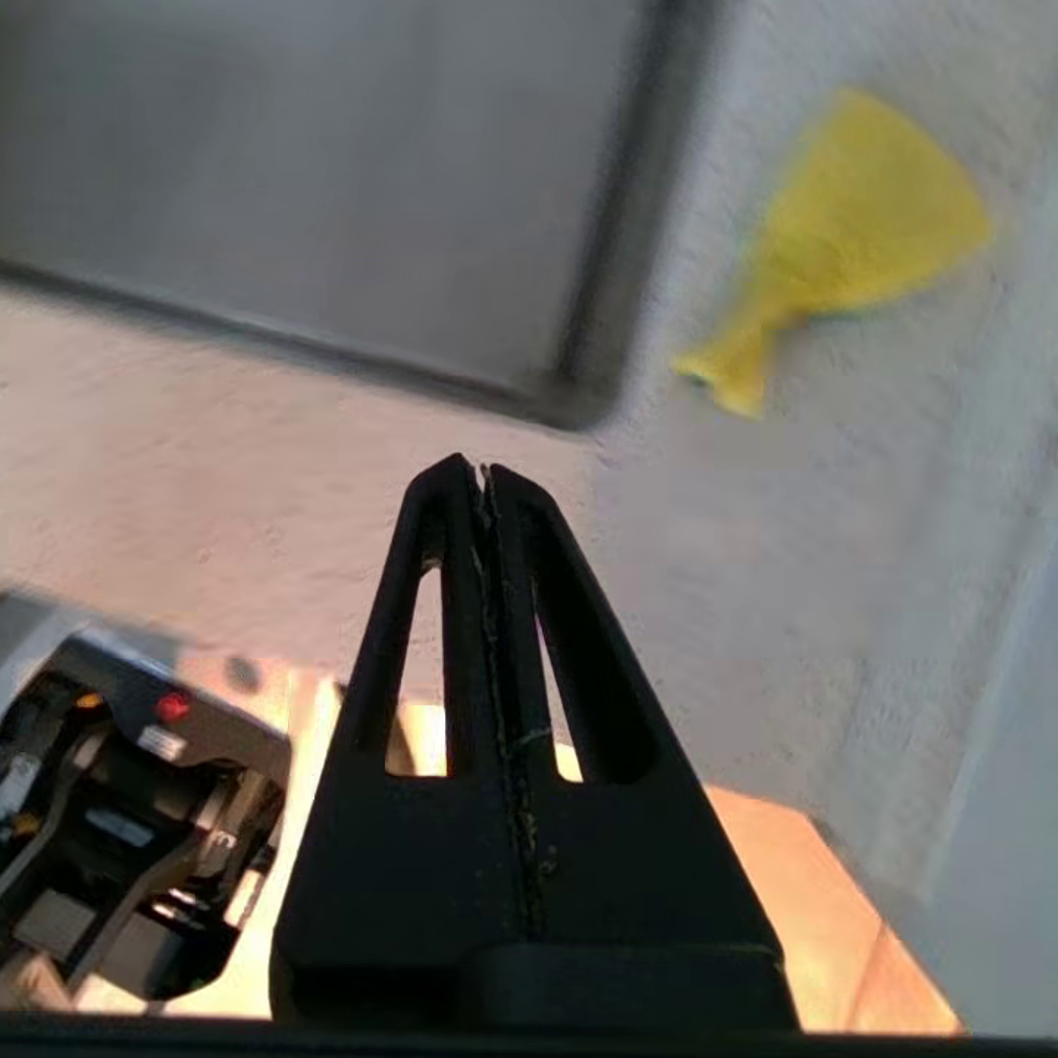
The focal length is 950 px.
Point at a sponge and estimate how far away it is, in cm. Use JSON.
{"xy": [842, 235], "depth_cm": 28.4}
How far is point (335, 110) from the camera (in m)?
0.534
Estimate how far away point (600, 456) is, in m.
0.311
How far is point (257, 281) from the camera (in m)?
0.537
